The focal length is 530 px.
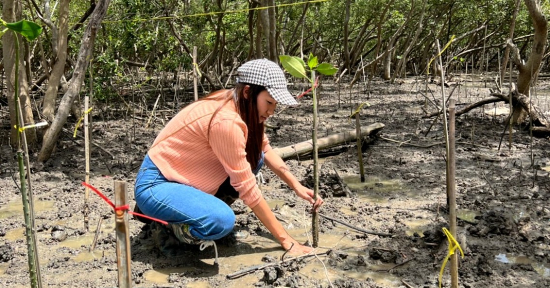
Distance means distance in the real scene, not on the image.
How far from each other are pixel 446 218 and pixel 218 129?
1800 millimetres

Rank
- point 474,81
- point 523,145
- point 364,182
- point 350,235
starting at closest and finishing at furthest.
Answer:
1. point 350,235
2. point 364,182
3. point 523,145
4. point 474,81

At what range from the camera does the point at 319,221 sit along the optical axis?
11.9 feet

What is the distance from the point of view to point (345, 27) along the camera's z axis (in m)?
13.3

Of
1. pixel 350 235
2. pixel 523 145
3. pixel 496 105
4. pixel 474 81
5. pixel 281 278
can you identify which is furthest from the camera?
pixel 474 81

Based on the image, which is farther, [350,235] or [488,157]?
[488,157]

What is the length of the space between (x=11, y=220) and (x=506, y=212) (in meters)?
3.52

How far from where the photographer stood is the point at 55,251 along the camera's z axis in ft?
10.6

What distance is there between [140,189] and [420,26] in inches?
468

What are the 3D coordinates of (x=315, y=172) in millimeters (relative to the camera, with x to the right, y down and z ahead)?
(233, 163, 3016)

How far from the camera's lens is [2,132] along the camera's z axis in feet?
20.4

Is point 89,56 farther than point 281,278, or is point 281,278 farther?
point 89,56

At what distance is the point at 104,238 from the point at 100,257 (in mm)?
271

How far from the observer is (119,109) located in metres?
8.36

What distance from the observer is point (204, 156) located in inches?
116

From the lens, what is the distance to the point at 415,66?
16.0 m

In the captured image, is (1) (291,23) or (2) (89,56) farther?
(1) (291,23)

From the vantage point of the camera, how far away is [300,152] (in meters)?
5.23

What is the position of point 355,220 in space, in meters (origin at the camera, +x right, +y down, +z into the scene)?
(0.56, 0.53, 3.68)

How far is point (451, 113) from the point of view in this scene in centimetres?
226

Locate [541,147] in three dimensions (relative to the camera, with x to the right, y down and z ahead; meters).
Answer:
(2.79, 0.04, 5.52)

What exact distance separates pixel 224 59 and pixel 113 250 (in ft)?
41.9

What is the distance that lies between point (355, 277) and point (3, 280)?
6.18 ft
